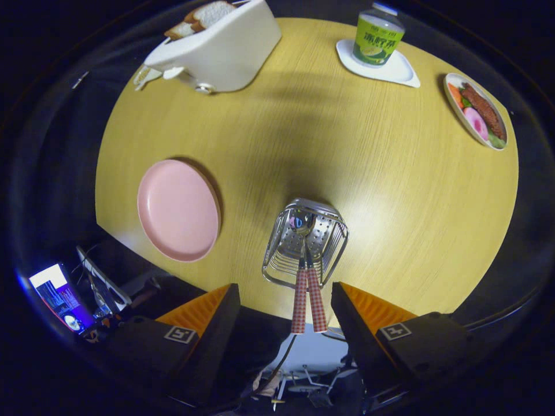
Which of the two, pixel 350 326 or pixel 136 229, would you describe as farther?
pixel 136 229

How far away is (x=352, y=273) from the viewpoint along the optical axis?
0.283 meters

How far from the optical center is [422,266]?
25.1cm

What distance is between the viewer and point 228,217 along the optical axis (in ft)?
1.021

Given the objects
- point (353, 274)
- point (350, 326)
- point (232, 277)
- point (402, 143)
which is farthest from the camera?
point (232, 277)

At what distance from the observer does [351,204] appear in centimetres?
26.2

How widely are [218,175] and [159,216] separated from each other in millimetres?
174

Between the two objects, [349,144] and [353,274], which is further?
[353,274]

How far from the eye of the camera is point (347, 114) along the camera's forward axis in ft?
0.776

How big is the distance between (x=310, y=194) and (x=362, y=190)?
0.250 ft

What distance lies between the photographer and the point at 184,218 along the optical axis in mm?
327

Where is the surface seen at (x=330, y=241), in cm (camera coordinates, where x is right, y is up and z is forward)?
(7.6, -5.4, 25.8)

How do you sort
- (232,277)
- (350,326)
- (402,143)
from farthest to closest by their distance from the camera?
(232,277)
(402,143)
(350,326)

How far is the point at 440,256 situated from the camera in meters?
0.238

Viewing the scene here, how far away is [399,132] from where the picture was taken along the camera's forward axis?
0.221 m

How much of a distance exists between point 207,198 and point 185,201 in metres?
0.054

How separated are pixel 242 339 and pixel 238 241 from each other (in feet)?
0.923

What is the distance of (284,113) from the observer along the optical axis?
10.19 inches

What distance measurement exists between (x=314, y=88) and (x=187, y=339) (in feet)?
1.155

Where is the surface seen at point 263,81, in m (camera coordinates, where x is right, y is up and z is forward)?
(-0.028, 0.249, 0.255)

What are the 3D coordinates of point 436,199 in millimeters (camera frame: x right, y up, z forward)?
(254, 20, 224)

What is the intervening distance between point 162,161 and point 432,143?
1.514 feet

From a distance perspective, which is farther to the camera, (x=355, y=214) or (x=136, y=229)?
(x=136, y=229)
